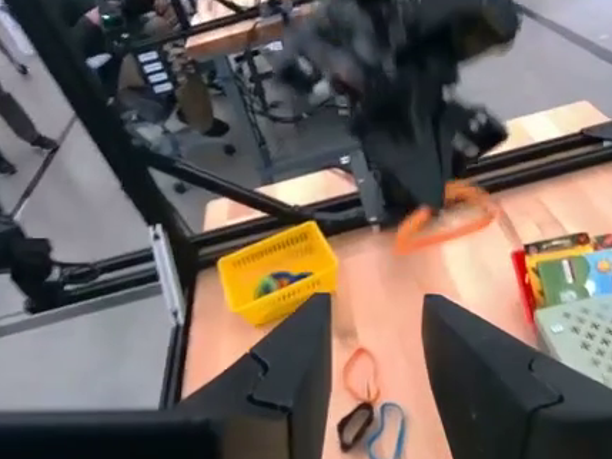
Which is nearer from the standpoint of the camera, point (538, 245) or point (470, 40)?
point (470, 40)

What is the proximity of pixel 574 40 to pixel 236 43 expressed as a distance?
88.91 inches

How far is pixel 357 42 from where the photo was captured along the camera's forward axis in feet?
0.845

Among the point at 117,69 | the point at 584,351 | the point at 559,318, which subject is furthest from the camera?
the point at 117,69

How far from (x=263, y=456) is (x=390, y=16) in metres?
0.292

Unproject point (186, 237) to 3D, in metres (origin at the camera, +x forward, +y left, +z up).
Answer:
(0.753, 0.189, -0.013)

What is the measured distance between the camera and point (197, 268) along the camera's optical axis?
0.767 m

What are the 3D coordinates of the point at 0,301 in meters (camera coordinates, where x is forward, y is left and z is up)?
(2.284, 1.441, -0.343)

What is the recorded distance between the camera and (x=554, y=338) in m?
0.365

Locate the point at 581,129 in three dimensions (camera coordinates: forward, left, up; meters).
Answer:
(0.748, -0.465, 0.170)

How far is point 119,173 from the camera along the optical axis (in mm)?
641

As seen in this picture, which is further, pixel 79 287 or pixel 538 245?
pixel 79 287

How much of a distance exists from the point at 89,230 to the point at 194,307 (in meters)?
2.061

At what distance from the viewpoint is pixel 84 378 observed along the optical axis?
1.756 metres

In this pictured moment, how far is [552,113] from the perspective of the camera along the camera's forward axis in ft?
2.715

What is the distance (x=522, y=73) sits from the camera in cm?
264.0

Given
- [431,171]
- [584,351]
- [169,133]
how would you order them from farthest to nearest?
[169,133]
[584,351]
[431,171]

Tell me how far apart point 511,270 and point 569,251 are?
0.348 ft

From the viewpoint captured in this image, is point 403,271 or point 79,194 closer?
point 403,271

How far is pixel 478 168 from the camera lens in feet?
2.454

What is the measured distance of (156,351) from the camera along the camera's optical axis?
175.8 centimetres

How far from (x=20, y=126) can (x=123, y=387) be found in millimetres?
2584

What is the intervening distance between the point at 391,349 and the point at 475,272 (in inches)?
6.31
